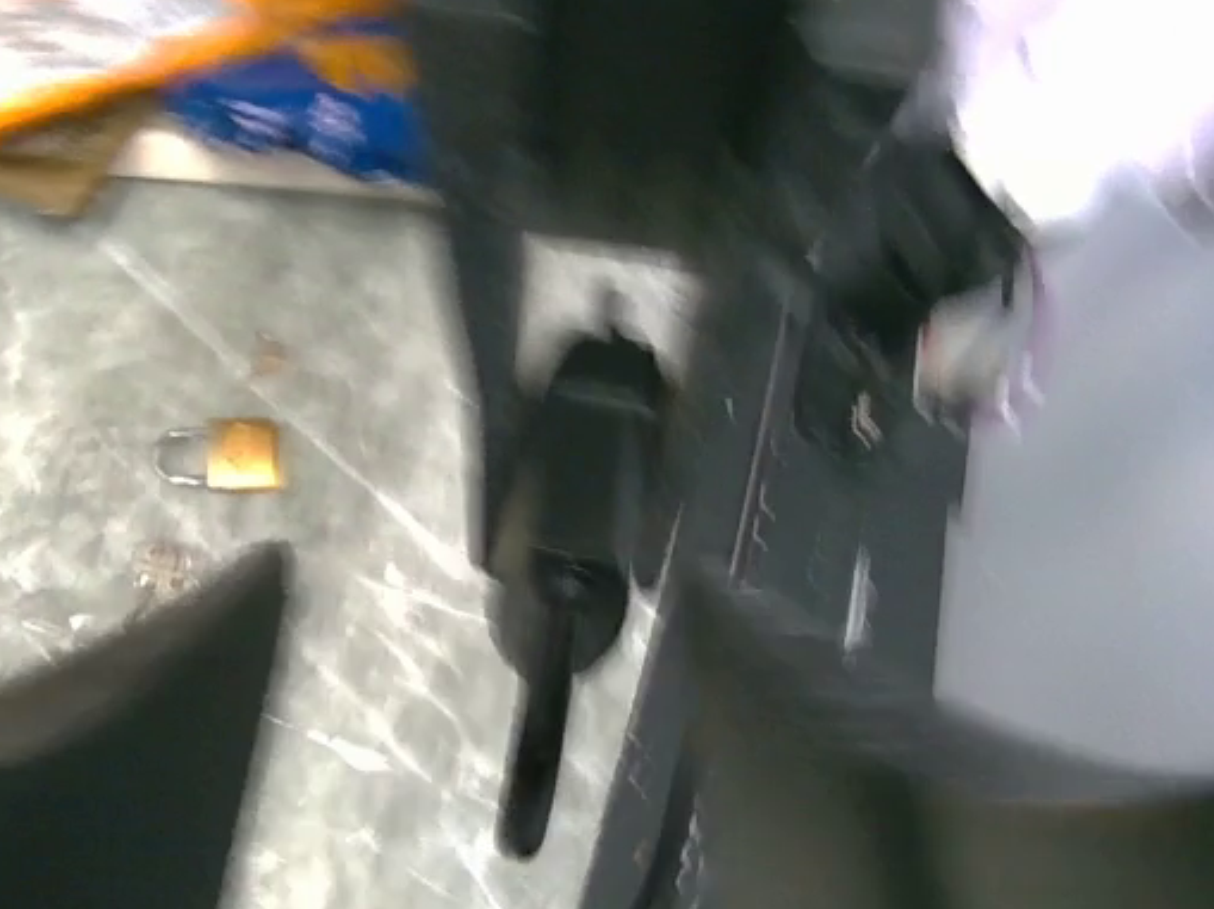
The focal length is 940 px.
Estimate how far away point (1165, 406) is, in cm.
63.6
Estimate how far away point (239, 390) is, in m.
0.481
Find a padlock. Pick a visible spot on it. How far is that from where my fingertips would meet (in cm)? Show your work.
Where the fingertips would meet: pixel (486, 573), depth ~ 14.9 cm
Padlock: pixel (244, 461), depth ~ 45.4 cm
Forward = object depth - fingertip depth = 45.4 - 14.9 = 30.5 cm
Right of the fingertips ~ -13.0 cm
Down from the fingertips ~ -1.8 cm
Total distance = sqrt(forward**2 + right**2 + down**2) = sqrt(30.5**2 + (-13.0)**2 + (-1.8)**2) = 33.2 cm
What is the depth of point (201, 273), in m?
0.505
